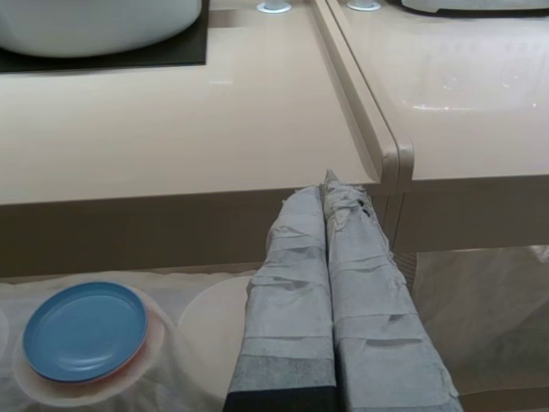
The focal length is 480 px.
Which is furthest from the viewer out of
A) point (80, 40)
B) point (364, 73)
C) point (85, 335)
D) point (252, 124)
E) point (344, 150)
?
point (85, 335)

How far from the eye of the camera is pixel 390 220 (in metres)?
0.47

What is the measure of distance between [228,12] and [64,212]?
0.50m

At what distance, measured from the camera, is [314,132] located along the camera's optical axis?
51.1 centimetres

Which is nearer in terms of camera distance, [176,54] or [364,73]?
[364,73]

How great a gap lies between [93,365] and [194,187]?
48.2 centimetres

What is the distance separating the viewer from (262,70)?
0.63m

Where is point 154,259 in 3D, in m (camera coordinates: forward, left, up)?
(0.483, 0.121, -0.054)

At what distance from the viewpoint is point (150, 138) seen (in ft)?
1.66

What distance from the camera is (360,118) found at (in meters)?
0.51

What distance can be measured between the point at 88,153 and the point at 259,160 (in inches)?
6.78

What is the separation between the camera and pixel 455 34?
0.73m

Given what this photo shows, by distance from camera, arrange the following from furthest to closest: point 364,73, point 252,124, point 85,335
point 85,335 → point 364,73 → point 252,124

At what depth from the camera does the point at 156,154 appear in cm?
48.0

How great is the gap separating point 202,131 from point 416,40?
1.267 feet

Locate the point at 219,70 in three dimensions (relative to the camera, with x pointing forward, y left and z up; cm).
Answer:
(63.1, 7.2, 17.5)

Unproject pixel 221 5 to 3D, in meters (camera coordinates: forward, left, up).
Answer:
(0.828, 0.090, 0.339)

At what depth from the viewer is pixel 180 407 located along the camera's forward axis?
741 millimetres

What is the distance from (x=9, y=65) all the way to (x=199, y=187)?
15.34 inches

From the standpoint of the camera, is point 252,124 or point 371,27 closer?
point 252,124

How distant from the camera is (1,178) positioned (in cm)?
45.2

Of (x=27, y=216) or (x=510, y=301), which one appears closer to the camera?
(x=27, y=216)

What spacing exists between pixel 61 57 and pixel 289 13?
36.3cm
